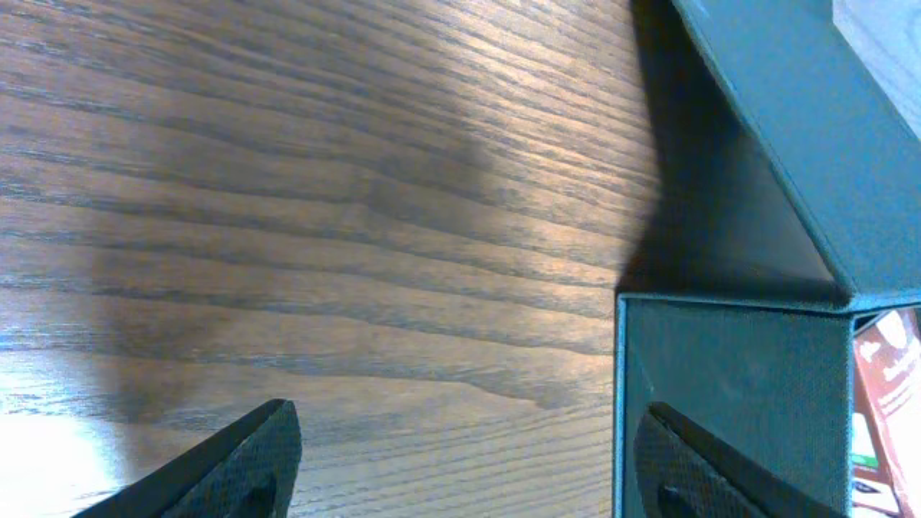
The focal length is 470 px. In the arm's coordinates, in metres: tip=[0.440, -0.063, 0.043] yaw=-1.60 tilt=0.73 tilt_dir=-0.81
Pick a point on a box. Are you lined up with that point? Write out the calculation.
Box: pixel (779, 253)
Going straight down, the gripper lands at: (366, 375)
Gap right in the picture ≈ 0.246 m
Gap up in the picture ≈ 0.044 m
Picture right, in the arm's axes = (cos(yaw), sin(yaw)) = (cos(-1.60), sin(-1.60)) = (-0.029, -1.000)
Picture up, in the arm's axes = (-sin(yaw), cos(yaw)) = (1.000, -0.029)
Move = gap right × picture right + gap up × picture up = 0.246 × (-0.029, -1.000) + 0.044 × (1.000, -0.029) = (0.037, -0.247) m
Goal = tip + move = (0.440, -0.063) + (0.037, -0.247) = (0.477, -0.310) m
Distance to move = √(0.037² + (-0.247)²) = 0.250 m
Lined up (within 0.02 m)? 0.250 ≥ 0.02, so no
